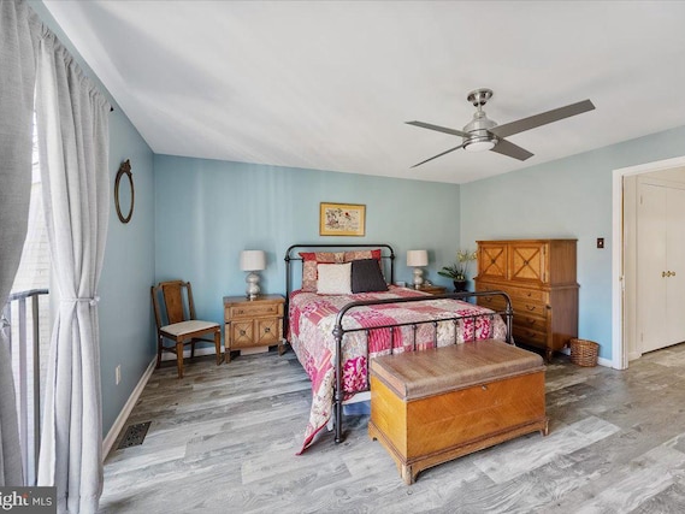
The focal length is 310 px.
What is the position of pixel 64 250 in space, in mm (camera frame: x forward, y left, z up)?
(1601, 1348, 29)

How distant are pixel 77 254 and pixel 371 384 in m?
1.87

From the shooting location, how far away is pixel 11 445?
1.16m

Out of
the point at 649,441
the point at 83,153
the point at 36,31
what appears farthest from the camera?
the point at 649,441

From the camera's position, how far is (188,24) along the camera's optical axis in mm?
1659

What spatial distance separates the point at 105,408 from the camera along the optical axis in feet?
7.26

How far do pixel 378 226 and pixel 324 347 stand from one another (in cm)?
291

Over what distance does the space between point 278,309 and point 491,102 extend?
10.2 feet

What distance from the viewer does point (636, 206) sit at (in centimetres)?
352

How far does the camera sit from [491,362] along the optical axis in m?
2.00

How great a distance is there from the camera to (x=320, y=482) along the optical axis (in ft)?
6.00

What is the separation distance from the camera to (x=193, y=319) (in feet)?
12.9

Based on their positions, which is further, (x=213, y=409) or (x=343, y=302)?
(x=343, y=302)

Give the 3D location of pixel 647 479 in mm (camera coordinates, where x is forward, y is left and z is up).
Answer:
(1726, -1777, -1297)

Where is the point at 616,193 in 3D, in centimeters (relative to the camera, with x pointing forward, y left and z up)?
(324, -299, 69)

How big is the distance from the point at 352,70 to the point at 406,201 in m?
3.25

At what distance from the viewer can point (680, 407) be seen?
246cm

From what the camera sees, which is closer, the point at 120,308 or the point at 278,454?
the point at 278,454

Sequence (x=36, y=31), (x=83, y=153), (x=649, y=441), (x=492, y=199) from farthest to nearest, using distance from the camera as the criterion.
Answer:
1. (x=492, y=199)
2. (x=649, y=441)
3. (x=83, y=153)
4. (x=36, y=31)

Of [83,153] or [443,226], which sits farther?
[443,226]

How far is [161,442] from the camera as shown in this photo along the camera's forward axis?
2246mm

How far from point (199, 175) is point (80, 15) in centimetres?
249

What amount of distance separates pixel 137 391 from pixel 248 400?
3.36 ft
